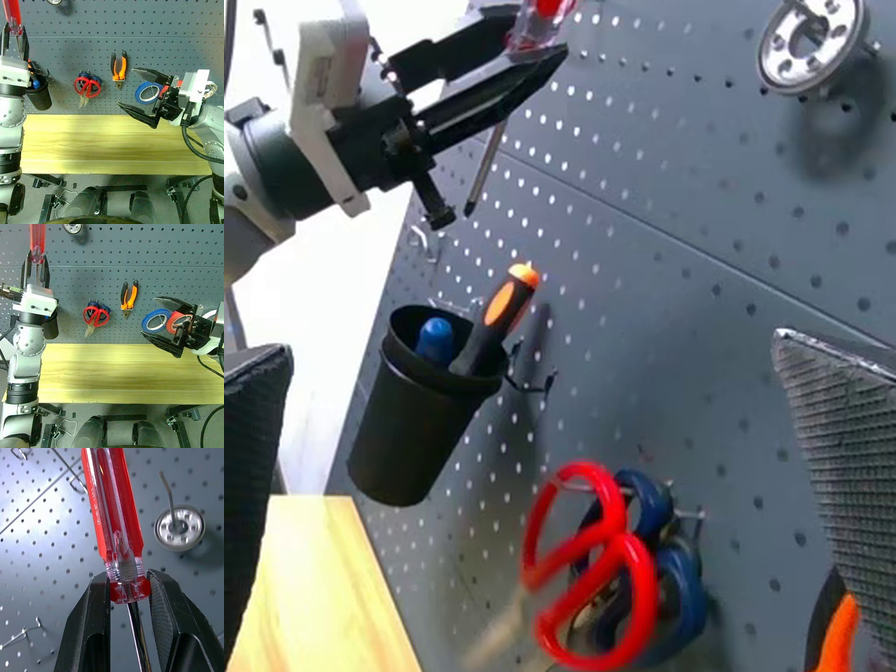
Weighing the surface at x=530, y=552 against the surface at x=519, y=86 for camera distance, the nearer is the surface at x=519, y=86.
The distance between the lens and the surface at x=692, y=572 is 14 inches.
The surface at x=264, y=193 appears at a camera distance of 11 inches.
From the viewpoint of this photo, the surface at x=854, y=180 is 12 inches away.
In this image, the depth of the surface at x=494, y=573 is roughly 20 inches.
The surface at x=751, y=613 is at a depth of 13 inches.
